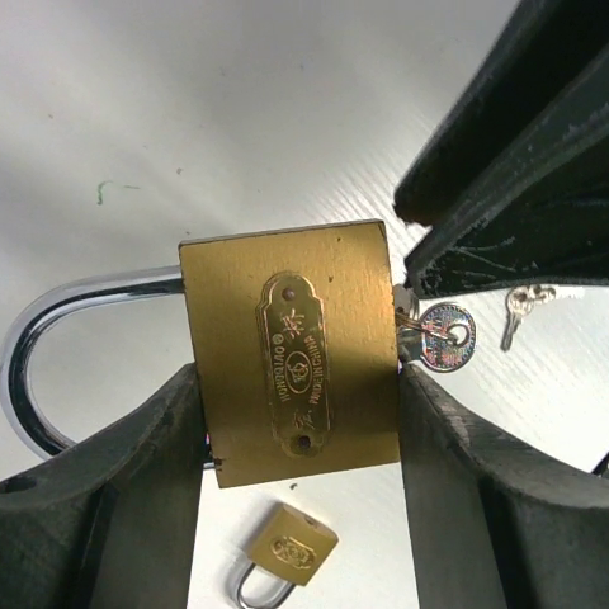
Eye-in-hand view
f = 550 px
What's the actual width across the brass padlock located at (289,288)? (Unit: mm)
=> 49 millimeters
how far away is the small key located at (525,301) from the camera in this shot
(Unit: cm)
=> 29.1 centimeters
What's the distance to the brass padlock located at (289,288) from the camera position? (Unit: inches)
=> 5.2 inches
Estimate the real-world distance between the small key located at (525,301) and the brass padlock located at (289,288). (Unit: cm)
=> 19.9 centimeters
